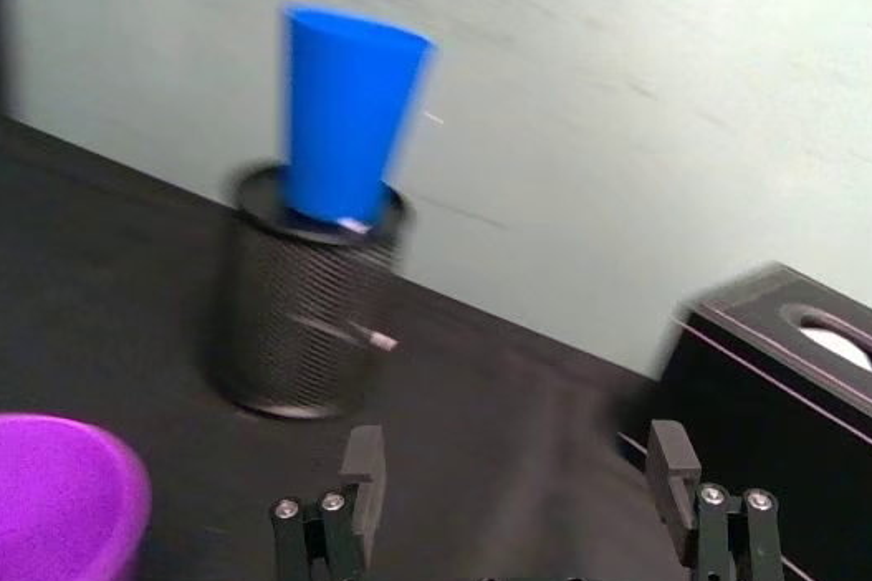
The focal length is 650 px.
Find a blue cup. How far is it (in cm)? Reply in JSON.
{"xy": [354, 68], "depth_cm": 25.0}
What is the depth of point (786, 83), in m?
0.562
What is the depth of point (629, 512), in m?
0.306
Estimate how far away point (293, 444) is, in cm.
29.3
